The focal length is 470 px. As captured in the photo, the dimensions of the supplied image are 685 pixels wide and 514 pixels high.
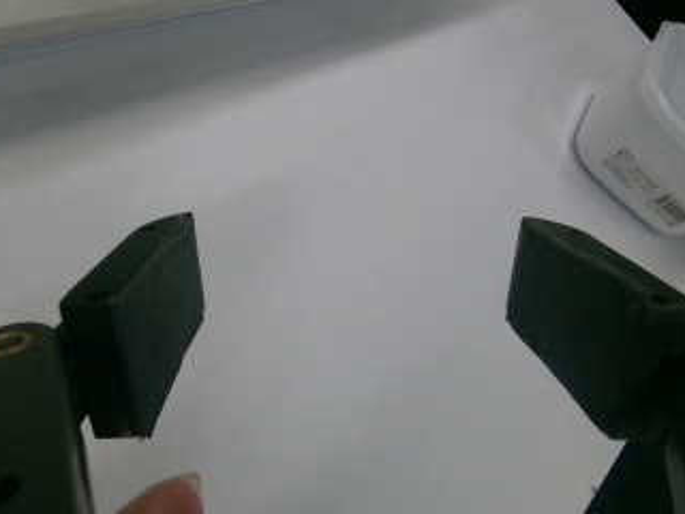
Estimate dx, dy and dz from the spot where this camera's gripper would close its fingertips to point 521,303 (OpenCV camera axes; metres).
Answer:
(0.040, 0.015, -0.001)

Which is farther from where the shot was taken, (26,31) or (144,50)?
(144,50)

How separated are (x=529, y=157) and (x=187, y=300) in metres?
0.28

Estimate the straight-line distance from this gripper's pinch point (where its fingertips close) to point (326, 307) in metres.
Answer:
0.10

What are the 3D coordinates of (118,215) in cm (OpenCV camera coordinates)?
(-9.0, -1.7, 18.4)

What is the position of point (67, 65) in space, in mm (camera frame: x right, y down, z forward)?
(-121, -85, 199)

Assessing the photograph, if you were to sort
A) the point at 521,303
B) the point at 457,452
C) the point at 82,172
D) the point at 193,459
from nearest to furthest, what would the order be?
the point at 521,303 < the point at 193,459 < the point at 82,172 < the point at 457,452

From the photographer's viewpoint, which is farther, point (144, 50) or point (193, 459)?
point (144, 50)

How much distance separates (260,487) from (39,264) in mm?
114

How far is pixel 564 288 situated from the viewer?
0.305ft

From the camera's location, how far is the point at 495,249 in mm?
269

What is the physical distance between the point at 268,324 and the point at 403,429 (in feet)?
0.24

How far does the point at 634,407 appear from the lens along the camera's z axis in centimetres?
8.1

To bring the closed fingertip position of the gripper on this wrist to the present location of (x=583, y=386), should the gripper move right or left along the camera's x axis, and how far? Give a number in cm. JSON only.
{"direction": "right", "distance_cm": 4.4}

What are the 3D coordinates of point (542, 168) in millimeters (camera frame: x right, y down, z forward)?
(134, -60, 317)

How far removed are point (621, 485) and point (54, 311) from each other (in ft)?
0.89

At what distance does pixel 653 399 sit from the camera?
0.262 feet

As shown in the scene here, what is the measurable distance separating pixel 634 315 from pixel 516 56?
0.34 m

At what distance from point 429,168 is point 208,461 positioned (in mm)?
192

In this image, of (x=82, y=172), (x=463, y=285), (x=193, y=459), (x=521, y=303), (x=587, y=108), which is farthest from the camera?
(x=587, y=108)

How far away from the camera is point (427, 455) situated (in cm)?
20.1

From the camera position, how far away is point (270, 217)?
0.21m

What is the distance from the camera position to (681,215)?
314 mm

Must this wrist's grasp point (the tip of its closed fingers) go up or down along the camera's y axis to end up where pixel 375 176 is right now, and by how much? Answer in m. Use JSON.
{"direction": "up", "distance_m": 0.039}

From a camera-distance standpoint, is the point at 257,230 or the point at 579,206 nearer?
the point at 257,230

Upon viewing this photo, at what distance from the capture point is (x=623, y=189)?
0.32 m

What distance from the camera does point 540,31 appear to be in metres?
0.39
